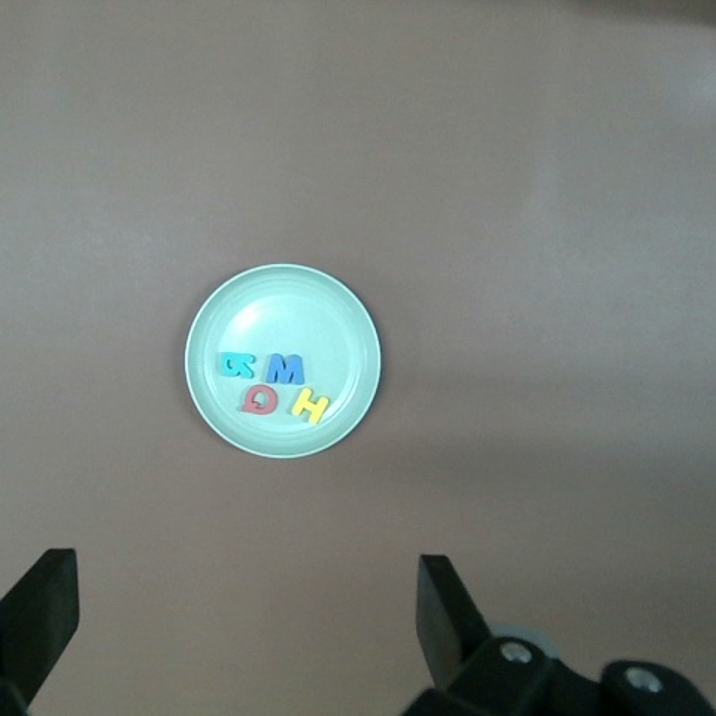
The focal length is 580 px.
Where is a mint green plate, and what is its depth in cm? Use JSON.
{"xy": [282, 354], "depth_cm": 61.1}
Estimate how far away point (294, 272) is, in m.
0.588
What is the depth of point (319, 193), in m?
0.602
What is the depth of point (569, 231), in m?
0.607
